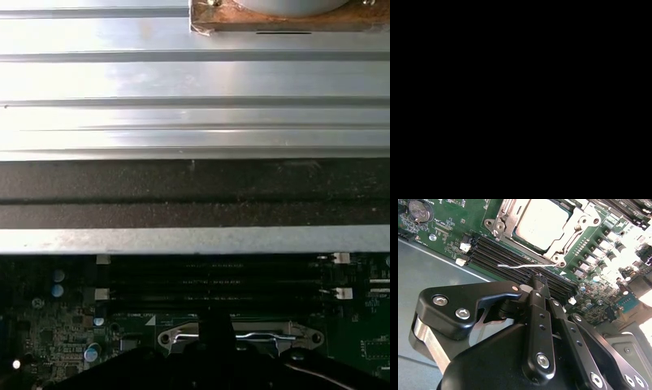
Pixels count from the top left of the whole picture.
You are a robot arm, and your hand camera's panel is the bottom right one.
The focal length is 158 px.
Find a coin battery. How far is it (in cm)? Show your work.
Position in the image: (418, 210)
Endpoints: (409, 213), (431, 208)
Span in the image = √((431 − 409)² + (213 − 208)²) = 23 px
Actual span ≈ 2.4 cm
Distance from the camera = focal length × actual span / span in the image = 158 × 2.4 / 23 = 16.5 cm
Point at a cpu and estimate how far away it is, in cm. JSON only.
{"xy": [543, 223], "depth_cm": 15.3}
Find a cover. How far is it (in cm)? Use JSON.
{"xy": [573, 232], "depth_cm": 15.8}
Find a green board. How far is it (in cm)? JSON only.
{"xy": [446, 234], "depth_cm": 17.6}
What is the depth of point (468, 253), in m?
0.181
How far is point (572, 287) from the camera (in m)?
0.203
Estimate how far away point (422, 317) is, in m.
0.071
